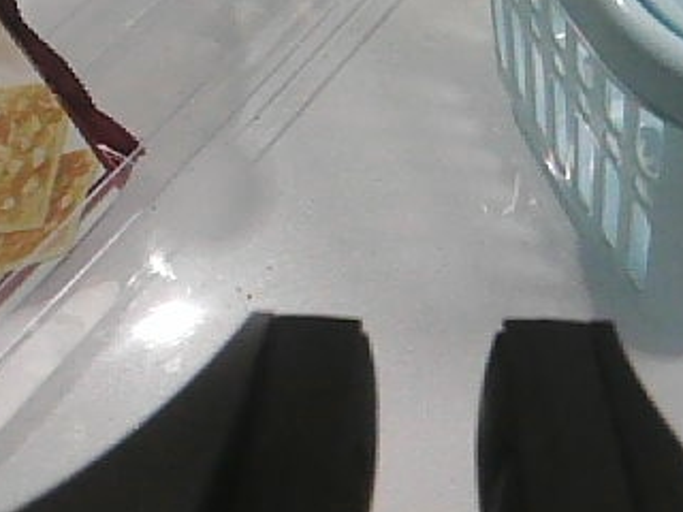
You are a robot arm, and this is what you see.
Which is nearer in depth, point (447, 62) or point (30, 220)? point (30, 220)
As seen in the photo, which lies farther from the camera: point (13, 173) or point (186, 139)? point (186, 139)
If I drew a straight line from point (30, 220) to point (186, 139), how long would it be? A rough figure will do. 0.08 m
What distance is point (182, 9) from the camera at? A rough figure will do. 0.51 m
Are the camera and point (291, 156) separated by more than 0.8 m? no
